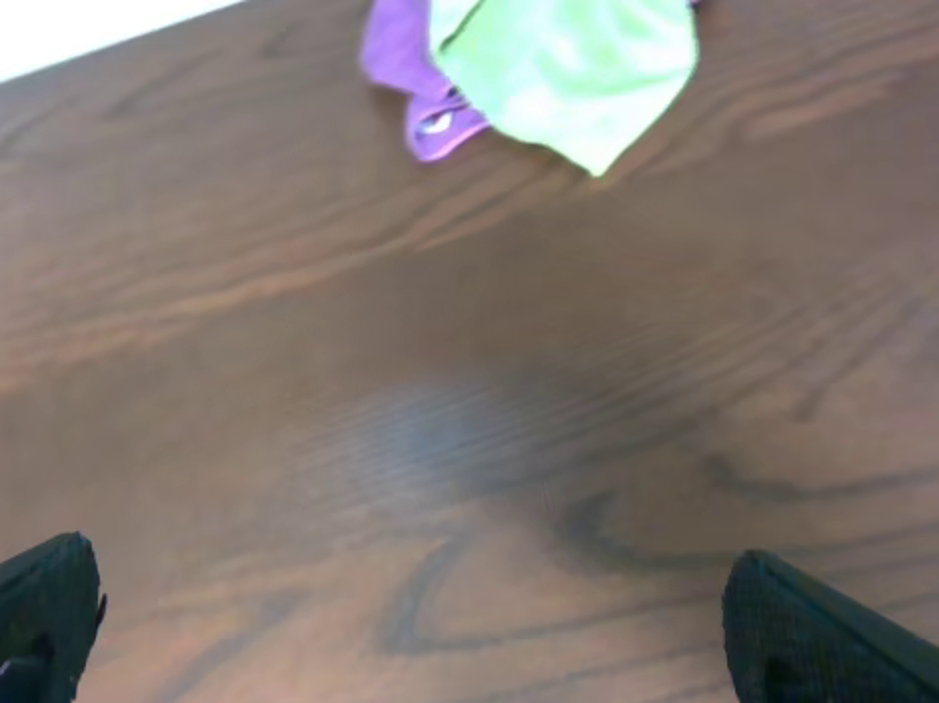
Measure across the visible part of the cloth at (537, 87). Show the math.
Actual size ≈ 14.9 cm
Endpoints: (458, 87), (680, 87)
Size in the image = 680 - 458 = 222 px
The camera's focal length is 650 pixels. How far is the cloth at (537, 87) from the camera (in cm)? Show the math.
Depth = focal length * actual size / size in the image = 650 * 14.9 / 222 = 43.6 cm
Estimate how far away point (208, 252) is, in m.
0.437
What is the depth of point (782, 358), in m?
0.334
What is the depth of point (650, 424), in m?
0.328
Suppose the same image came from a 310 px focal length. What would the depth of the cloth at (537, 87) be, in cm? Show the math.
Depth = focal length * actual size / size in the image = 310 * 14.9 / 222 = 20.8 cm
